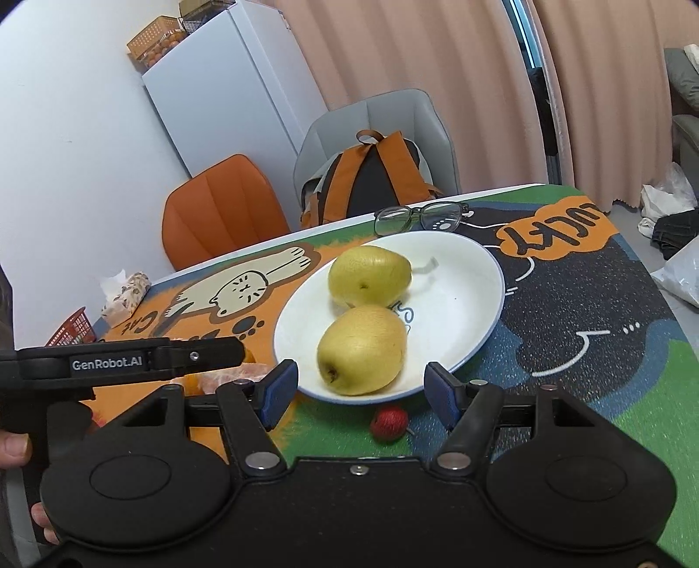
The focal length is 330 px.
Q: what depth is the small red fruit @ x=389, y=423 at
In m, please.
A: 0.198 meters
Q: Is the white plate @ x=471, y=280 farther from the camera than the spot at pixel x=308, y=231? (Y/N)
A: N
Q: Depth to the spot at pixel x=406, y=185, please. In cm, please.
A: 68.3 centimeters
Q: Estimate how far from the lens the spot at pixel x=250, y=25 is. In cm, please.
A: 78.8 centimeters
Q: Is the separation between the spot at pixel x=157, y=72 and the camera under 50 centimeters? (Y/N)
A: N
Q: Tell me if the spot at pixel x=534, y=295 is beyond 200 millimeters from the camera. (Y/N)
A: Y
